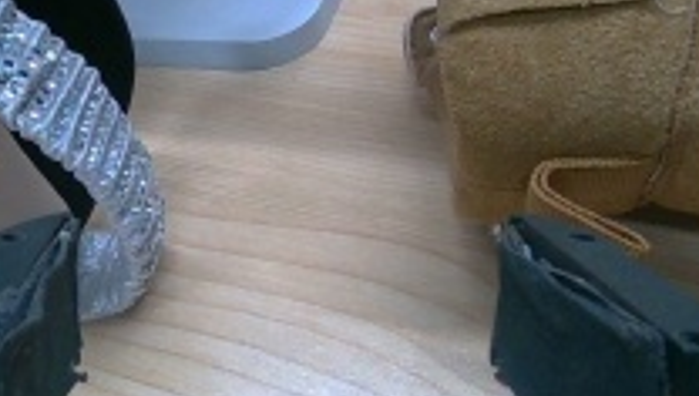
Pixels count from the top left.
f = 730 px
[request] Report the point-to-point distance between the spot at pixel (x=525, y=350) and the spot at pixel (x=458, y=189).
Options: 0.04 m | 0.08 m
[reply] 0.08 m
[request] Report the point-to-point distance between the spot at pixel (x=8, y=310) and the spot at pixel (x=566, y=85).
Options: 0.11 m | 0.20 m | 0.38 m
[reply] 0.11 m
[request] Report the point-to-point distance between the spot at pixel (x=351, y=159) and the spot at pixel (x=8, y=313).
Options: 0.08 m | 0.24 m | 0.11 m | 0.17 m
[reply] 0.17 m
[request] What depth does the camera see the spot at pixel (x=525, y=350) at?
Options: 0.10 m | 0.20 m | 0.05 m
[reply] 0.10 m
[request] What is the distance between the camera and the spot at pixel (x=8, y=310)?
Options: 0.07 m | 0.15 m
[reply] 0.07 m
